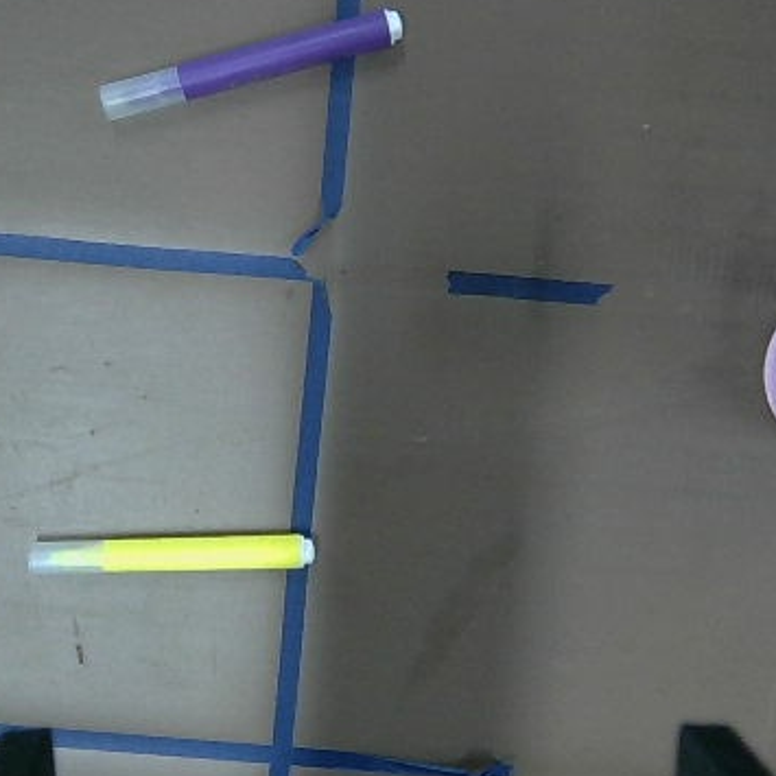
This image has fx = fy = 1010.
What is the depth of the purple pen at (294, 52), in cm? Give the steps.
Real span ≈ 13.6 cm
Opposite edges: (101, 104), (403, 23)
Apparent span = sqrt((403 - 101)^2 + (104 - 23)^2) = 313 px
Depth = focal length * real span / apparent span = 1010 * 13.6 / 313 = 43.9 cm
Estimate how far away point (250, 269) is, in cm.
46.1
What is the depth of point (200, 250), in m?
0.460
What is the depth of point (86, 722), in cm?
49.7
